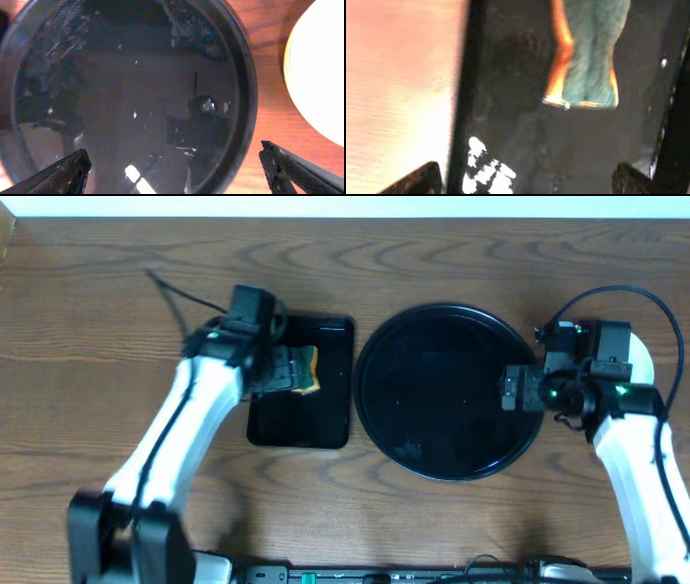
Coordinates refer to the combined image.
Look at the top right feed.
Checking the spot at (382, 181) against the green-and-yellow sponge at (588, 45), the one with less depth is the green-and-yellow sponge at (588, 45).
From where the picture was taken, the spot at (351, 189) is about 21.2 centimetres away.
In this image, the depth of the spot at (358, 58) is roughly 19.1 centimetres.
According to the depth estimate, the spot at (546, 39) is 19.0 centimetres from the camera.
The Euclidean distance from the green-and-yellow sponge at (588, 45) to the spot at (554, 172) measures 11.5 centimetres.
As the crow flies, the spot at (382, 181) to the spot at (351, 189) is 2.8 centimetres.
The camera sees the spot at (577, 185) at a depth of 21.8 centimetres.
